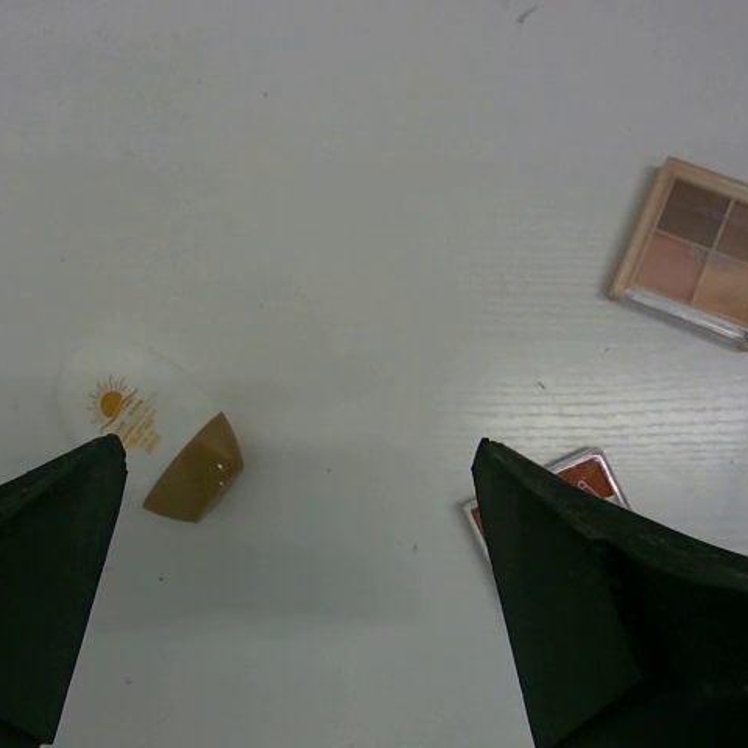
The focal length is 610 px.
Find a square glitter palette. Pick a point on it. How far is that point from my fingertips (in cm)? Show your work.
Where the fingertips would meet: pixel (297, 451), depth: about 14.9 cm
Square glitter palette: pixel (716, 248), depth: about 26.8 cm
Ahead = object depth - fingertip depth = 26.8 - 14.9 = 11.9 cm
Right of the fingertips: about 18.0 cm
Down from the fingertips: about -7.5 cm
Total distance = sqrt(ahead^2 + right^2 + down^2) = sqrt(11.9^2 + 18.0^2 + (-7.5)^2) = 22.8 cm
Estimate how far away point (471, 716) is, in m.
0.266
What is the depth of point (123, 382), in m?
0.274
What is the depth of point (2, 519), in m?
0.095
